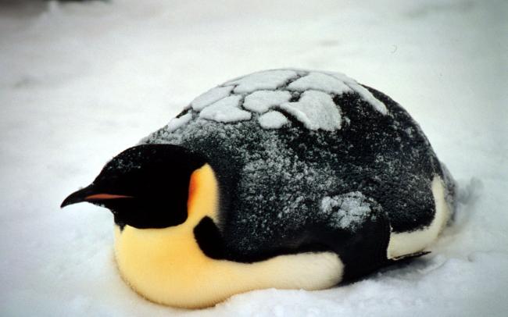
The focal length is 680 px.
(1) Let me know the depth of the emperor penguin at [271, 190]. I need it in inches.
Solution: About 51.3 inches
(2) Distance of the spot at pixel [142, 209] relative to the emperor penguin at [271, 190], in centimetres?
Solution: About 24.8 centimetres
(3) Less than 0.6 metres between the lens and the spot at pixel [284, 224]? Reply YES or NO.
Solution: NO
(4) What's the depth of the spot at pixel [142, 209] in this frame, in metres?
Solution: About 1.228 metres
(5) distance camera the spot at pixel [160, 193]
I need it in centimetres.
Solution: About 121.7 centimetres
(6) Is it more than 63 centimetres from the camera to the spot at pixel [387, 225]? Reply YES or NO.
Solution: YES
